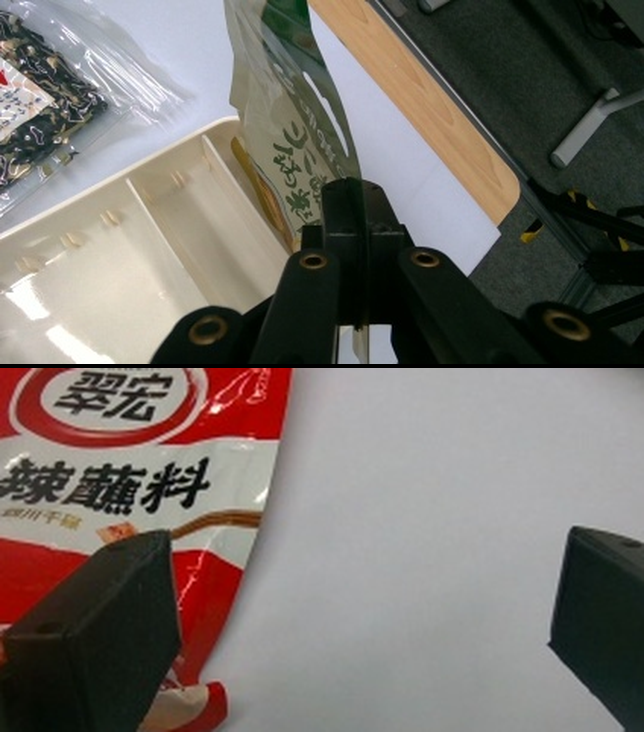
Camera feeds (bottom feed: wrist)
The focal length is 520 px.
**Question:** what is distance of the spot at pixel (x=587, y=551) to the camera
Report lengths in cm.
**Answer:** 9.3 cm.

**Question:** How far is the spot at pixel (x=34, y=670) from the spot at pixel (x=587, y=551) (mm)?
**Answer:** 92 mm.

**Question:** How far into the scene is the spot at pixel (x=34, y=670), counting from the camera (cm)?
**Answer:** 7.0 cm.

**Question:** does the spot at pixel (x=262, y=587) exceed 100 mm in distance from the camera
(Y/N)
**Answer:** Y.

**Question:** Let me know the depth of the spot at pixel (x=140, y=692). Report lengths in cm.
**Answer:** 8.8 cm.

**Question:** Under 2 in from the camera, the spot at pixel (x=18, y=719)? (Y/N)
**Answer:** N.

